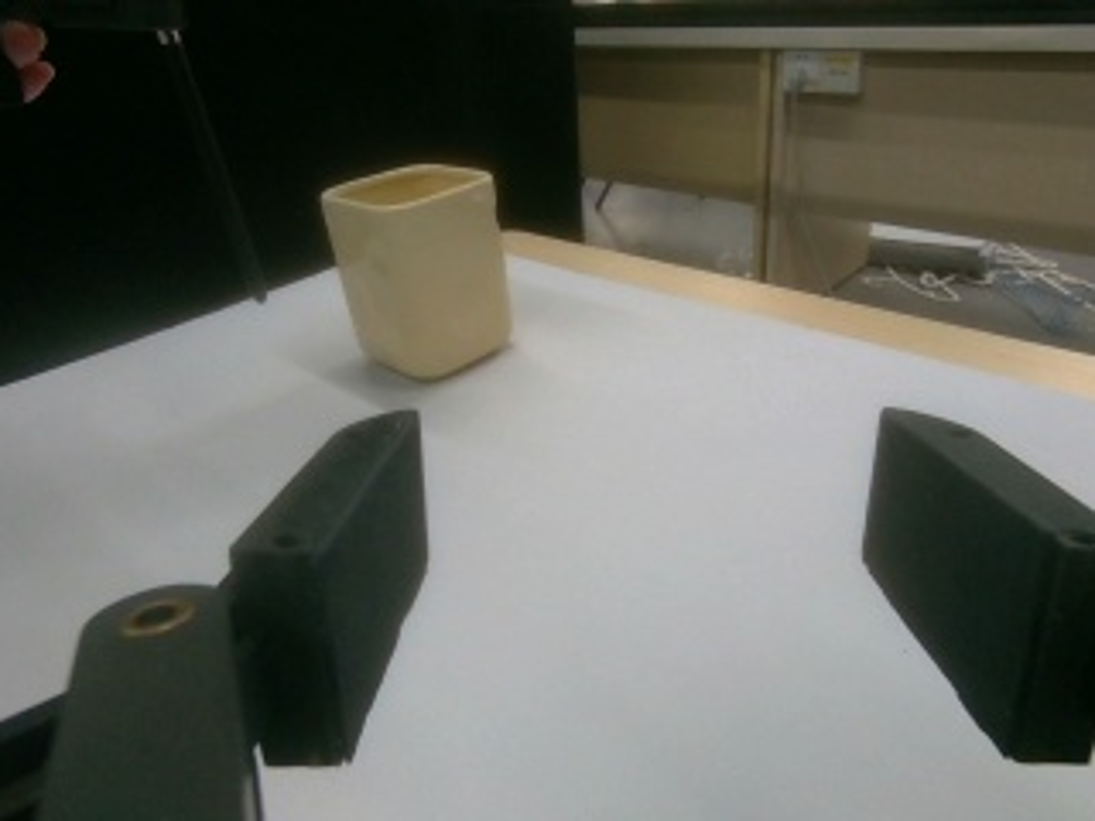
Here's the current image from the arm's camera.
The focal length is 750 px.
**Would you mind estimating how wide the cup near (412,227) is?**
93 mm

